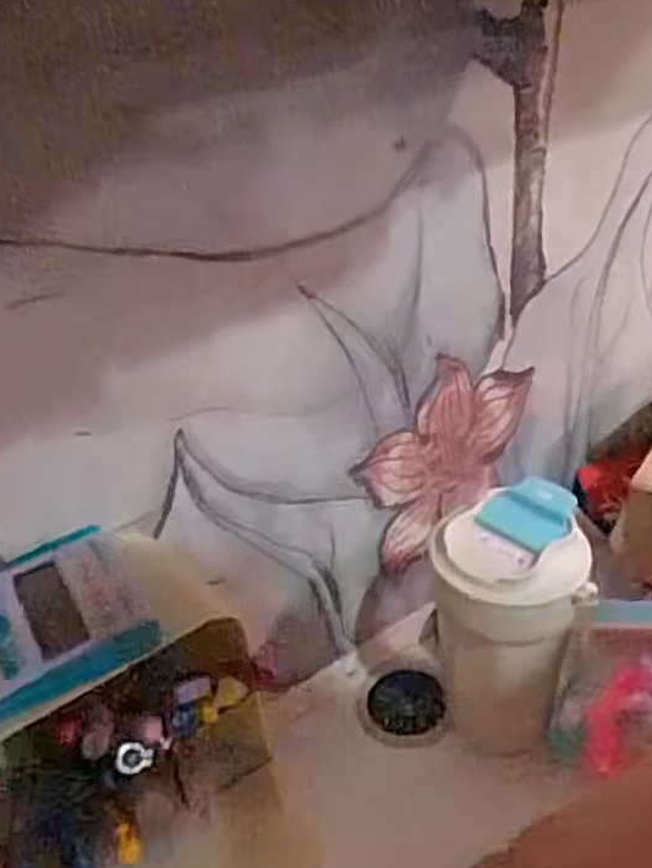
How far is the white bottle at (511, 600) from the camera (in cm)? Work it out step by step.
Edges: (503, 486), (530, 751)
Actual size ≈ 15.8 cm
Apparent size = √((530 − 503)² + (751 − 486)²) = 266 px
Focal length ≈ 840 px
Distance from the camera = focal length × actual size ÷ apparent size = 840 × 15.8 ÷ 266 = 49.9 cm
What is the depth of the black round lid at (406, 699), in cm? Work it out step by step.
Edges: (365, 703), (445, 703)
Actual size ≈ 5.4 cm
Apparent size = 445 − 365 = 80 px
Distance from the camera = focal length × actual size ÷ apparent size = 840 × 5.4 ÷ 80 = 56.7 cm
